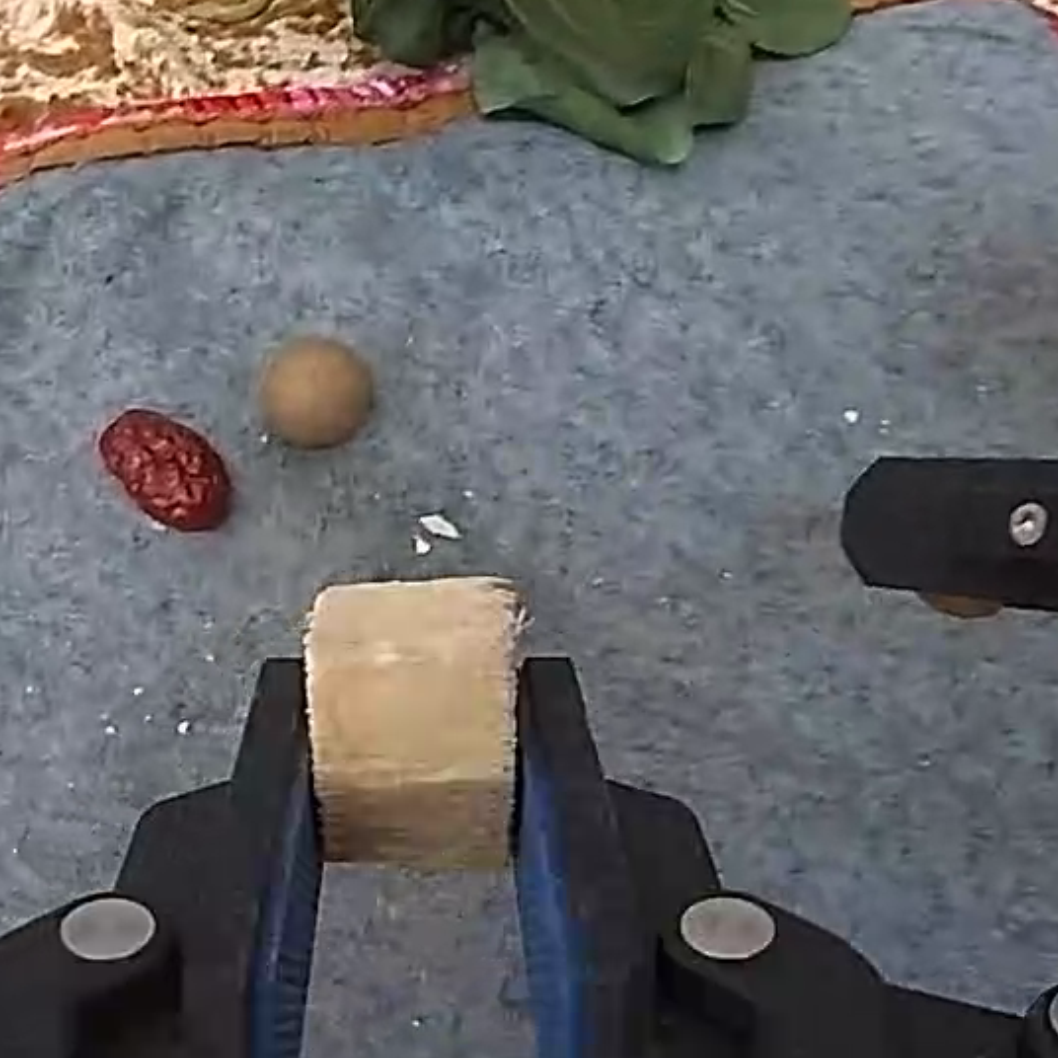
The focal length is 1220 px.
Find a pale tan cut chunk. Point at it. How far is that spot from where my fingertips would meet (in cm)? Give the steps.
Where the fingertips would meet: at (409, 700), depth ≈ 13.1 cm
Pale tan cut chunk: at (415, 737), depth ≈ 10.0 cm
Forward = object depth − fingertip depth = 10.0 − 13.1 = -3.1 cm
Right of the fingertips ≈ 0.1 cm
Down from the fingertips ≈ -0.5 cm
Distance = √(forward² + right² + down²) = √((-3.1)² + 0.1² + (-0.5)²) = 3.1 cm
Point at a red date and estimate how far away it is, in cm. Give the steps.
Pixel: (168, 470)
Edges: (115, 417), (222, 524)
Span in pixels = √((222 − 115)² + (524 − 417)²) = 151 px
Physical span ≈ 3.1 cm
Distance = focal length × physical span / span in pixels = 1220 × 3.1 / 151 = 25.0 cm
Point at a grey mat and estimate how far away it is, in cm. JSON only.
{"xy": [869, 865], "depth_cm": 18.9}
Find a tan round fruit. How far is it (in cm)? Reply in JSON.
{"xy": [316, 391], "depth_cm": 25.5}
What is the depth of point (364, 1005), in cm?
18.6
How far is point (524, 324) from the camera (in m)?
0.283
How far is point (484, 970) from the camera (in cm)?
18.9
